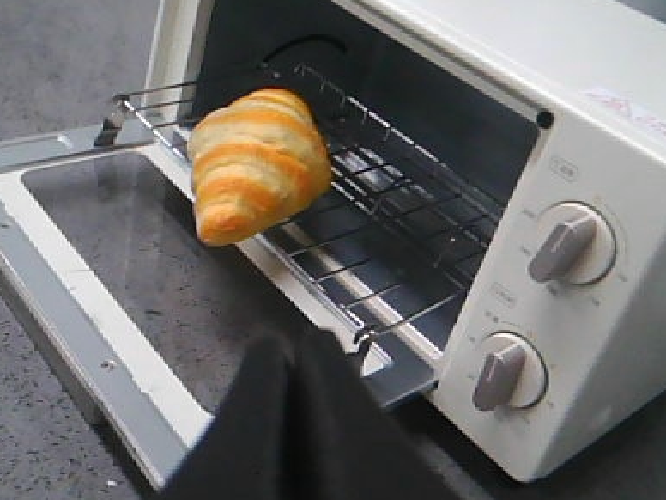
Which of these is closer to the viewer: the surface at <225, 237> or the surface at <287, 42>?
The surface at <225, 237>.
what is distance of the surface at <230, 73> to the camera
601 millimeters.
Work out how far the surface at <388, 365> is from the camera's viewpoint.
451 millimeters.
